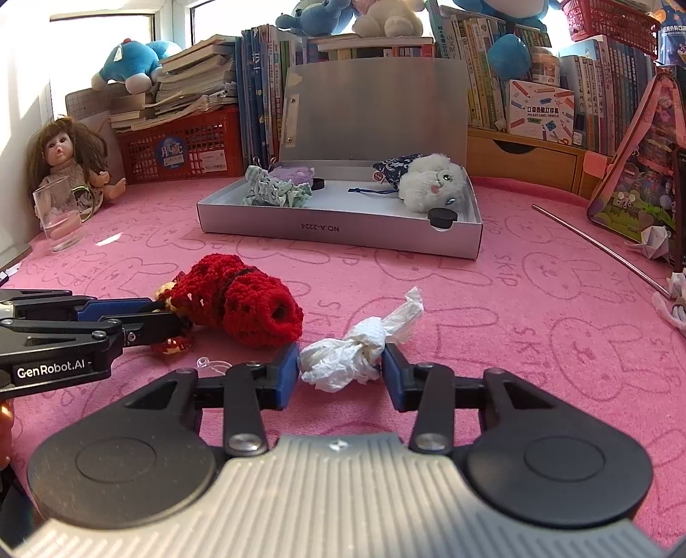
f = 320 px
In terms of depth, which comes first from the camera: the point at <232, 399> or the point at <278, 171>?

The point at <232, 399>.

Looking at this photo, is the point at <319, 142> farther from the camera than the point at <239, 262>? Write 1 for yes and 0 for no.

1

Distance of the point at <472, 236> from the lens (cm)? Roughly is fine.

26 cm.

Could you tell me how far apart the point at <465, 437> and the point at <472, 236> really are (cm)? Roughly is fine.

18 cm.

